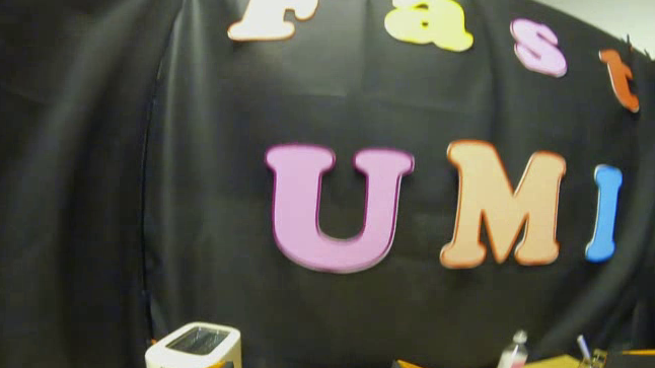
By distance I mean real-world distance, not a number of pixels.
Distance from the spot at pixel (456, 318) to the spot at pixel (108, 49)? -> approx. 1040 mm
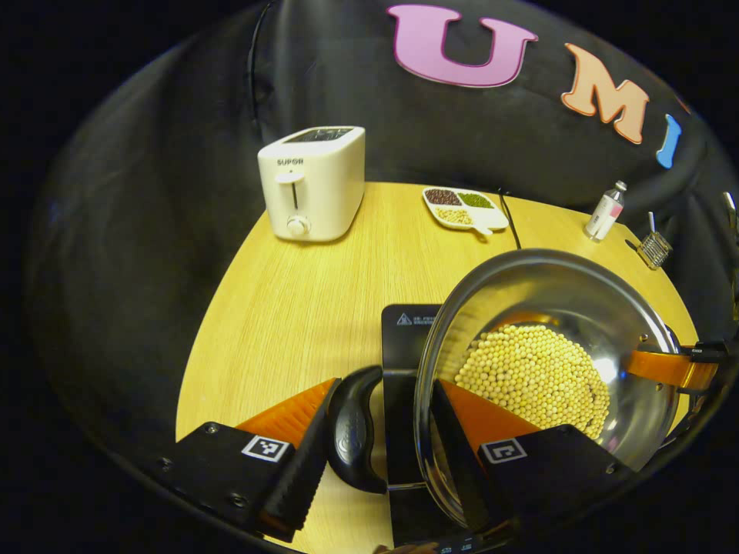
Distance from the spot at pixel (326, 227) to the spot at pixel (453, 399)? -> approx. 318 mm
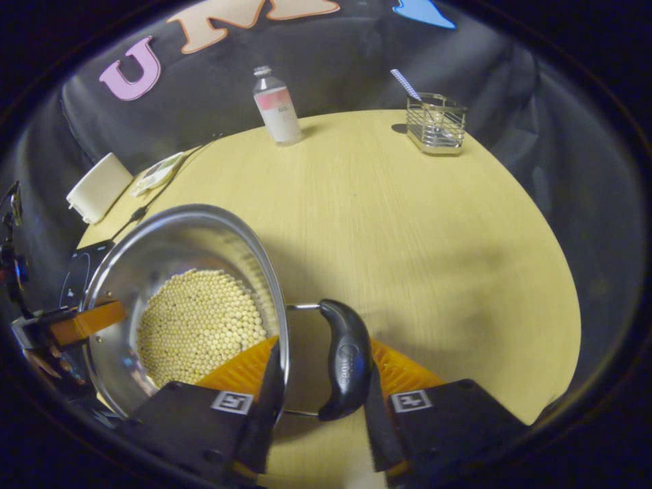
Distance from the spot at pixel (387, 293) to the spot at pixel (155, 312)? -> approx. 260 mm
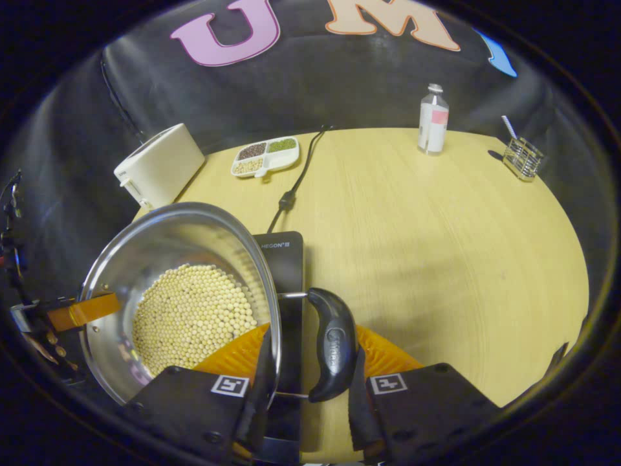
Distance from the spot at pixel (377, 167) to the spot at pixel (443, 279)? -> approx. 272 mm
